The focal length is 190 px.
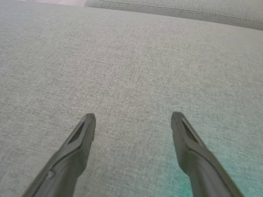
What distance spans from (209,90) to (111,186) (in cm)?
10.6

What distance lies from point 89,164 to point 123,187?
0.023 meters

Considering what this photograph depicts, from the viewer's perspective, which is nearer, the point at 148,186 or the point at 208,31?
the point at 148,186

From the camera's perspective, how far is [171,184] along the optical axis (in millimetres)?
97

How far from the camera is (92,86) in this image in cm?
14.8

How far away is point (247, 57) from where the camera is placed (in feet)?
0.647

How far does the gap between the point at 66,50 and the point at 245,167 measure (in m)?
0.174

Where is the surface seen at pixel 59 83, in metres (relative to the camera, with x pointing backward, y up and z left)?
(-0.148, 0.011, 0.057)

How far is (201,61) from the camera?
183 millimetres

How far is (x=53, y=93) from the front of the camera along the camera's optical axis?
140 mm

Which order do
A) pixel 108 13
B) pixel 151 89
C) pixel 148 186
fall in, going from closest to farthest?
pixel 148 186
pixel 151 89
pixel 108 13

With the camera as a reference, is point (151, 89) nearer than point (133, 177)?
No

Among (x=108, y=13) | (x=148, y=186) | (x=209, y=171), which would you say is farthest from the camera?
(x=108, y=13)

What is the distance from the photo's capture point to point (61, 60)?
17.2 cm

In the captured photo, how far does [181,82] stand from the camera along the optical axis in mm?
156

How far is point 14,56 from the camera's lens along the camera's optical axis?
17.5 centimetres

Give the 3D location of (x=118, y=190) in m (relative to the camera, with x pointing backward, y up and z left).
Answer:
(-0.094, -0.047, 0.006)

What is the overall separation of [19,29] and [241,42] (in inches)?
10.52

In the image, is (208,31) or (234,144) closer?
(234,144)

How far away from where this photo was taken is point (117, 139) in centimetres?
11.4

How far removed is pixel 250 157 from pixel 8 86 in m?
0.176

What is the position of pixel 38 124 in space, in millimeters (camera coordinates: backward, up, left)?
(-120, -17, 60)
